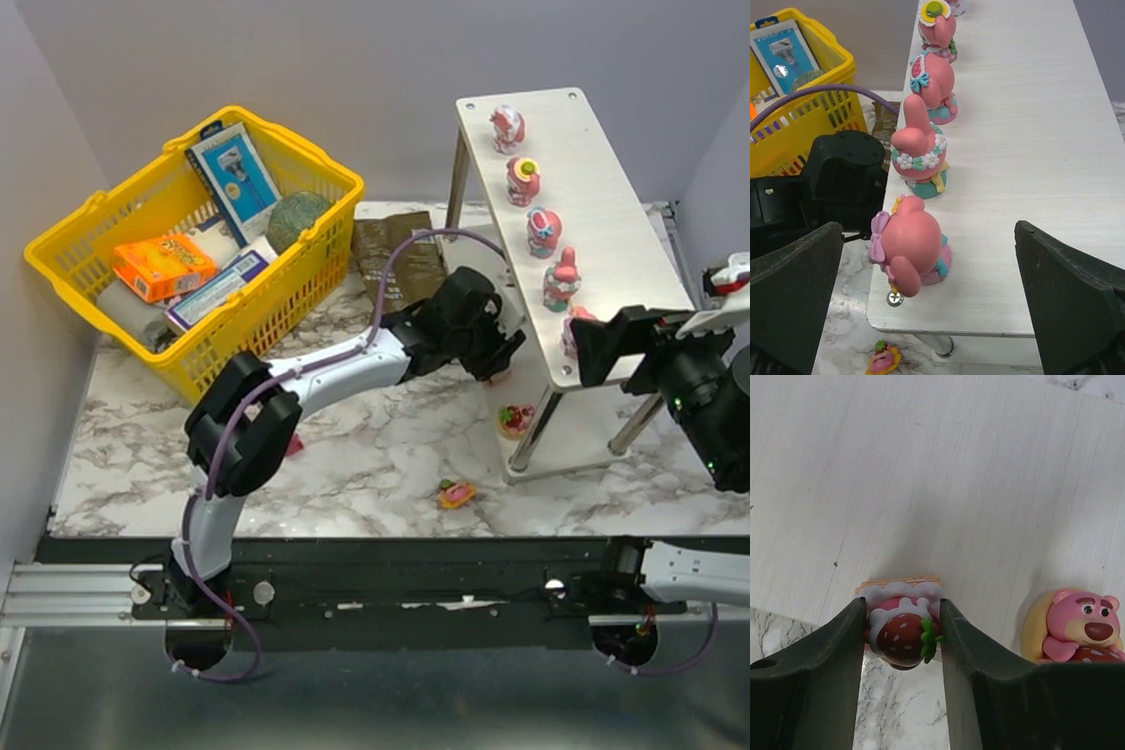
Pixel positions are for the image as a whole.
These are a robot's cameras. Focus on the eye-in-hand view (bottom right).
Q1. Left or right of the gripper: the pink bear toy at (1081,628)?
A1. right

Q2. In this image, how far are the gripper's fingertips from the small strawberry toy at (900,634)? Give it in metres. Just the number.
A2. 0.022

